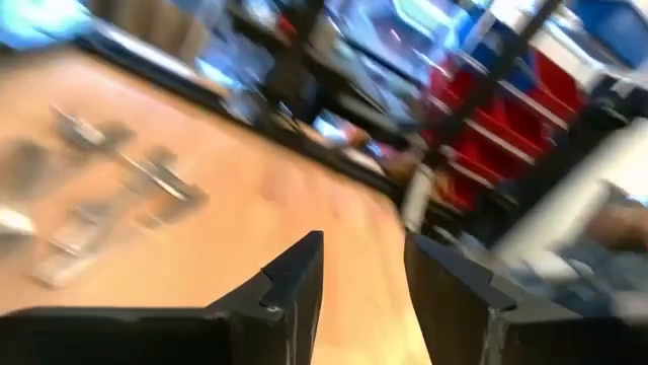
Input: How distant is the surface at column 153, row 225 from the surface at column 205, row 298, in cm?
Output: 10.9 cm
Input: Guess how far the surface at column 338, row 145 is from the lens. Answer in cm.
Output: 78.8 cm
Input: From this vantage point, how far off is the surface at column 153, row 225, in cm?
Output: 37.5 cm
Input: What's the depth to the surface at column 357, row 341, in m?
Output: 0.396 m
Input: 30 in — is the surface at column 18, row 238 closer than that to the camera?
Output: yep
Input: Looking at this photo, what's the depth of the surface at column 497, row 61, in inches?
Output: 23.6 in
